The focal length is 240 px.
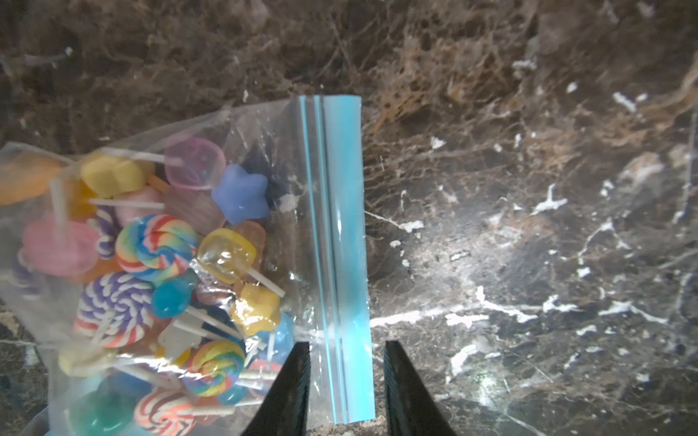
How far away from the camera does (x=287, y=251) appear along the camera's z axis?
0.116 m

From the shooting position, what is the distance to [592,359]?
122 millimetres

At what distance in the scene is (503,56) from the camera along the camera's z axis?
9.0cm

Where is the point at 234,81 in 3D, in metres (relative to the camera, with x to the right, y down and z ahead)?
(-0.045, -0.051, 0.098)

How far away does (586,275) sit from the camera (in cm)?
11.1

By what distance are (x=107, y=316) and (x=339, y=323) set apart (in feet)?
0.329

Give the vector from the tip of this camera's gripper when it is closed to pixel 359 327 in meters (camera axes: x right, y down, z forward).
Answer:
(0.007, 0.002, 0.029)

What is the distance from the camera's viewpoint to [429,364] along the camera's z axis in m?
0.129

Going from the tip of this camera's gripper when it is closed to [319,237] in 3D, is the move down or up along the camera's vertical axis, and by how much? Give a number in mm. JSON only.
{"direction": "up", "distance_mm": 42}

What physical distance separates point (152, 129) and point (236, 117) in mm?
38

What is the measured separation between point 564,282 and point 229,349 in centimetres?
15.5

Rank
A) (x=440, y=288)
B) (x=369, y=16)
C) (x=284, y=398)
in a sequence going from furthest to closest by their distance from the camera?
(x=440, y=288) → (x=369, y=16) → (x=284, y=398)

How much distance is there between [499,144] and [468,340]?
0.089 metres

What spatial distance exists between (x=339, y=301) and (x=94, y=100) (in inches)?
5.34

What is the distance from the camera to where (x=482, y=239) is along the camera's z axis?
0.358 ft

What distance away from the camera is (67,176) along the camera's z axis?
3.65 inches

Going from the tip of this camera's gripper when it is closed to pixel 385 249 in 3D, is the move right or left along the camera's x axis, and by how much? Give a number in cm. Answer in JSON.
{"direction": "right", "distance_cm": 1.9}

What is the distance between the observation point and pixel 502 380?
12.9cm

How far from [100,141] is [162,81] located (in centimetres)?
4.0

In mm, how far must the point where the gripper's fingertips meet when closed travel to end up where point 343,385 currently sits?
53

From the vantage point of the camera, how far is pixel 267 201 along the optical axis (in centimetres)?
11.0

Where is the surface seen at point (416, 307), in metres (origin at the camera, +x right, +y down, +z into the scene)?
(0.035, 0.041, 0.120)

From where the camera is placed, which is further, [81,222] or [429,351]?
[429,351]

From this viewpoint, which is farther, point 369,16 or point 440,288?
point 440,288

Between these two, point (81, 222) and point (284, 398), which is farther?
point (81, 222)

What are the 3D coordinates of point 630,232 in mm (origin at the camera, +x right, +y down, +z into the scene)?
(122, 6, 104)

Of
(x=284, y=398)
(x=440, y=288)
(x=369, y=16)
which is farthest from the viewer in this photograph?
(x=440, y=288)
